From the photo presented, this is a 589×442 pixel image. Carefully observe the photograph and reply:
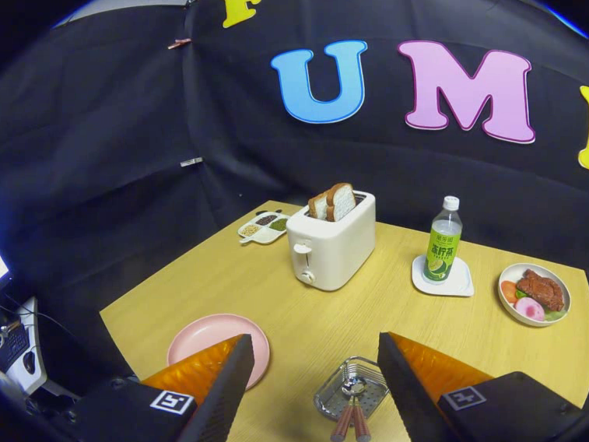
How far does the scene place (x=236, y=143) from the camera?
989 mm

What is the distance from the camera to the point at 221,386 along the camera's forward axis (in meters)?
0.082

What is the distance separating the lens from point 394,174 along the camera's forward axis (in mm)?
680

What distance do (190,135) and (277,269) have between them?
0.808 m

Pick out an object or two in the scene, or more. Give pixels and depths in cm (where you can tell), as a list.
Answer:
- pink plate (203, 335): 43.3 cm
- wire cutlery holder (336, 394)
- bottle (443, 240): 42.3 cm
- toaster (332, 250): 46.4 cm
- counter (311, 317): 46.1 cm

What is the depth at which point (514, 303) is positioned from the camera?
360 mm

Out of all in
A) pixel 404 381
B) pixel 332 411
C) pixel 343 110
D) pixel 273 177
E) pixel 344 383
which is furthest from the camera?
pixel 273 177

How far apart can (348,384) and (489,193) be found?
2.038 ft

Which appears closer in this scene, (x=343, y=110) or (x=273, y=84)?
(x=343, y=110)

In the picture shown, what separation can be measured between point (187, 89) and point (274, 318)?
107.3cm

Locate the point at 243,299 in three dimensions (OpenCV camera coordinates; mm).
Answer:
(-117, 197, 535)

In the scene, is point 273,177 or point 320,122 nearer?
point 320,122

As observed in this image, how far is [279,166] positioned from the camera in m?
0.920

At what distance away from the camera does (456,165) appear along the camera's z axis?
55.7 centimetres

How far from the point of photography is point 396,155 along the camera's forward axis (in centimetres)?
64.7

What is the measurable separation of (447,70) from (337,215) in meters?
0.506

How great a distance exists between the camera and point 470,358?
286mm

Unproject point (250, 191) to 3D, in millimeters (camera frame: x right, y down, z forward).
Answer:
(-188, -149, 1080)
